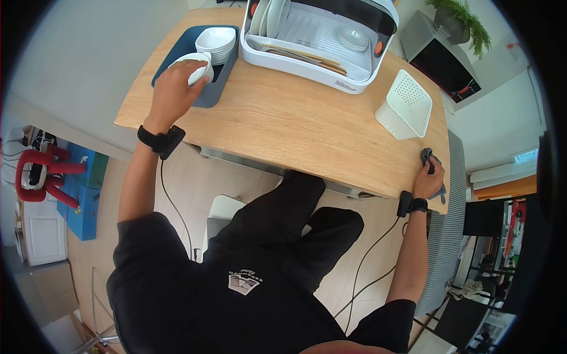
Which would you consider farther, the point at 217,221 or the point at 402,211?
the point at 217,221

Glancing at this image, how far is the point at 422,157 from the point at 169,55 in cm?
77.6

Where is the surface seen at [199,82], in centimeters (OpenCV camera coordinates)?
(-14.2, -18.2, 29.4)

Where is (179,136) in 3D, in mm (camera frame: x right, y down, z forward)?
(-188, -81, 324)

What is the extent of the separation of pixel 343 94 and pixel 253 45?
0.285 metres

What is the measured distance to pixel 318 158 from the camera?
0.416 metres

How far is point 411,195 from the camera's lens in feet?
1.277

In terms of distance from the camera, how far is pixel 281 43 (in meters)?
0.385

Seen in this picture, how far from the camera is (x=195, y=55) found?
0.345 m

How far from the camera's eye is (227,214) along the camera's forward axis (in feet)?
2.211

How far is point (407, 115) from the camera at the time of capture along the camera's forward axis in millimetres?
435

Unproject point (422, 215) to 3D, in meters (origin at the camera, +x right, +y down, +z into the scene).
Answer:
(0.387, 0.100, 0.344)

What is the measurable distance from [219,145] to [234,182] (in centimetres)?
74.6

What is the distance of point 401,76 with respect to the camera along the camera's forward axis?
0.397 meters

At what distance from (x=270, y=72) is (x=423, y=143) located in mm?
559

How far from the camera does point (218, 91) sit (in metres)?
0.401

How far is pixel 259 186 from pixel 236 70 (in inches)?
32.50

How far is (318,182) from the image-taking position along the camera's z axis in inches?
30.17

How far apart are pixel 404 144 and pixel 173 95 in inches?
23.93
